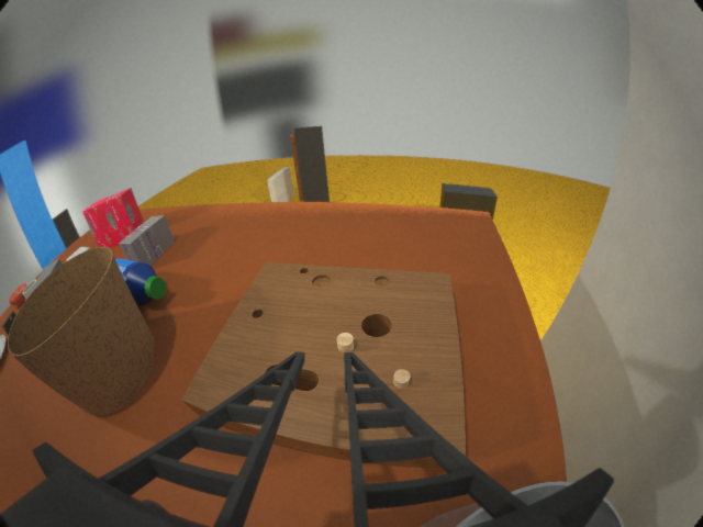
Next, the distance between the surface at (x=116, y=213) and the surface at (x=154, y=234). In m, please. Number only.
0.187
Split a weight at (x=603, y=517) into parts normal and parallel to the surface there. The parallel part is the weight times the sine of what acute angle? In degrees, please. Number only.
89
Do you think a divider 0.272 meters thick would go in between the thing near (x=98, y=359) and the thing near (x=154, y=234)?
nope
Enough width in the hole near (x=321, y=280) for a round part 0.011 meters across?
yep
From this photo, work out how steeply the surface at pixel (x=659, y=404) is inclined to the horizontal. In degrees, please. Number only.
90
